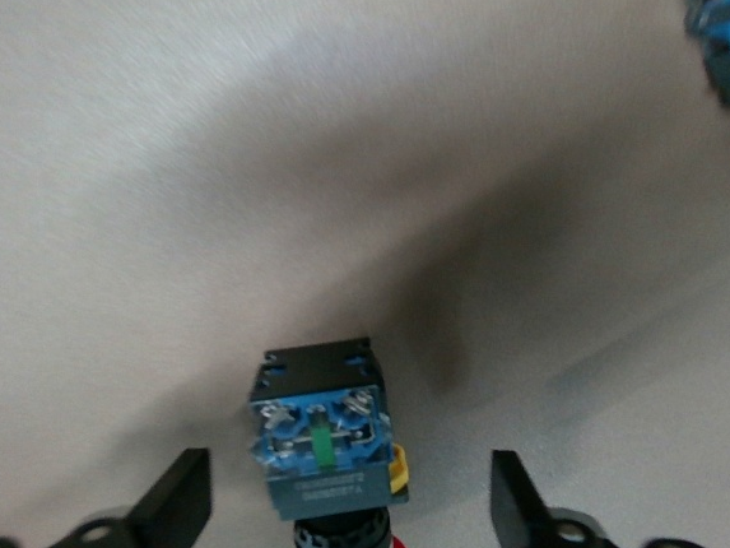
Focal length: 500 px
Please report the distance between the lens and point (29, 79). about 12.4 centimeters
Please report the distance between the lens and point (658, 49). about 13.1 centimeters
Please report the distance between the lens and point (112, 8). about 12.1 centimeters
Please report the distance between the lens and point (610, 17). about 12.8 centimeters
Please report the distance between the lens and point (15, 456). about 15.5 centimeters
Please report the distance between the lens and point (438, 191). about 13.9 centimeters
